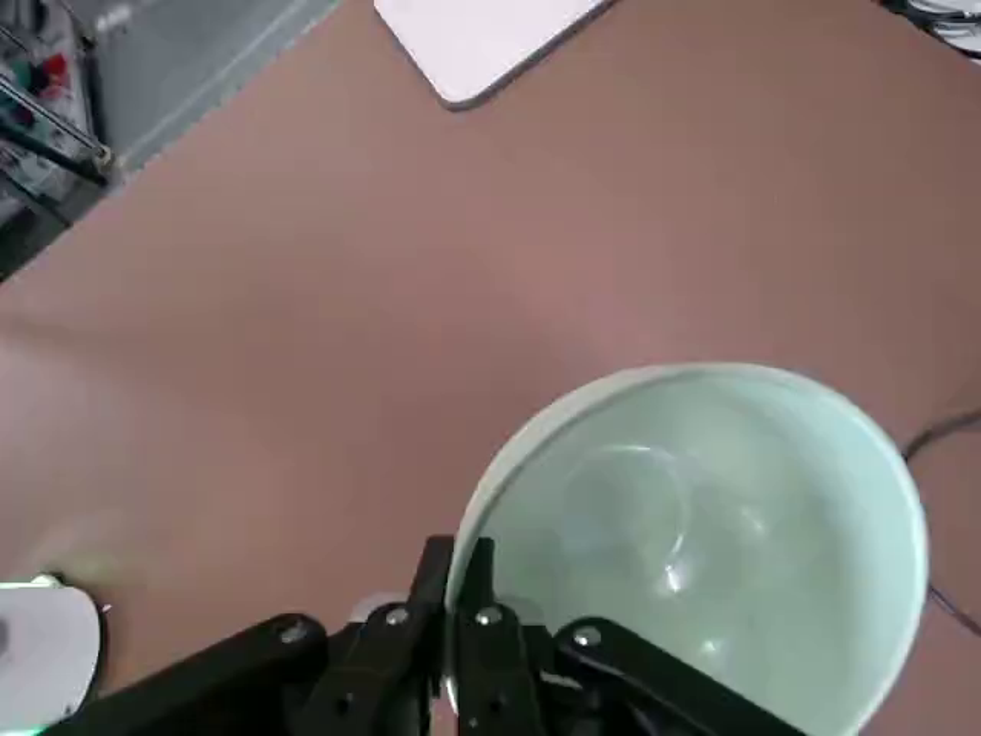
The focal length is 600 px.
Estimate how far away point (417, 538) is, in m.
0.504
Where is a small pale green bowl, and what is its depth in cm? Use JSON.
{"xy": [724, 509], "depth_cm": 17.6}
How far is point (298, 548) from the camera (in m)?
0.547
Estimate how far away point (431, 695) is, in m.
0.121
